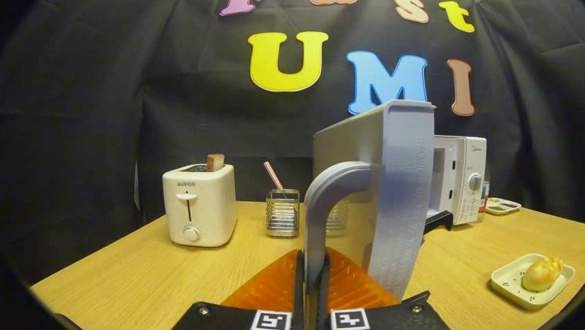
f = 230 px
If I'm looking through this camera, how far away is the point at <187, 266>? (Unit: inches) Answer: roughly 12.3 inches
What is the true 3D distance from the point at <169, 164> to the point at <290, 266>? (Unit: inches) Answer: roughly 33.4 inches
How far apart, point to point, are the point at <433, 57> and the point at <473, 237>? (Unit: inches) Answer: roughly 32.2 inches
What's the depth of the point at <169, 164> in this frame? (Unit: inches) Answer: roughly 31.9 inches
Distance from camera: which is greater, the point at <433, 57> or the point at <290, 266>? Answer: the point at <433, 57>
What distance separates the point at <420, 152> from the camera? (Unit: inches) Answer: roughly 4.1 inches
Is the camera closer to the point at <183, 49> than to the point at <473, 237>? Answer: no
